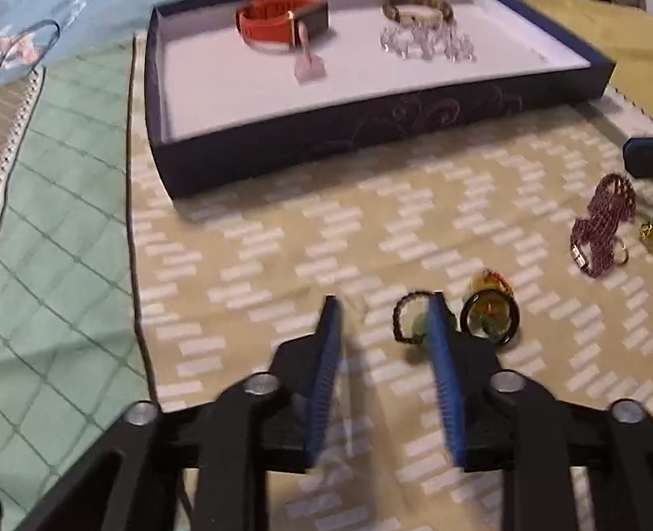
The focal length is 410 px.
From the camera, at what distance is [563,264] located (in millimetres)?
156

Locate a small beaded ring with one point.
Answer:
[411,316]

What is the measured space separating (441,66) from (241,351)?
0.728 feet

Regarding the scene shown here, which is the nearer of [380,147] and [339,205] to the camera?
[339,205]

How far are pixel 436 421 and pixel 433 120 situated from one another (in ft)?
0.481

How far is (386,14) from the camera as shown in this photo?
28.4 centimetres

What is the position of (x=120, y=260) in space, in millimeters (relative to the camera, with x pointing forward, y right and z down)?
(158, -88, 1)

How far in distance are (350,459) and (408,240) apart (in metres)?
0.090

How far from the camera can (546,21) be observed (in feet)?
0.825

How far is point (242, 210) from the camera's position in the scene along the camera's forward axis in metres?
0.174

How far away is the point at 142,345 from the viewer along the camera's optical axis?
137mm

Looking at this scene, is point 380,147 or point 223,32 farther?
point 223,32

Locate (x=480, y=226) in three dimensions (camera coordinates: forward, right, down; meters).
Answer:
(0.169, 0.067, -0.016)

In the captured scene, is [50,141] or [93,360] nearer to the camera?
[93,360]

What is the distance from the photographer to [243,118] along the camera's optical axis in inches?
8.20

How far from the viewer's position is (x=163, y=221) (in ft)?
0.558

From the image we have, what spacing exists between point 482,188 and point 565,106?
11.8 centimetres

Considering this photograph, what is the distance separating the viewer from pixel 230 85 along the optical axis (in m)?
0.227
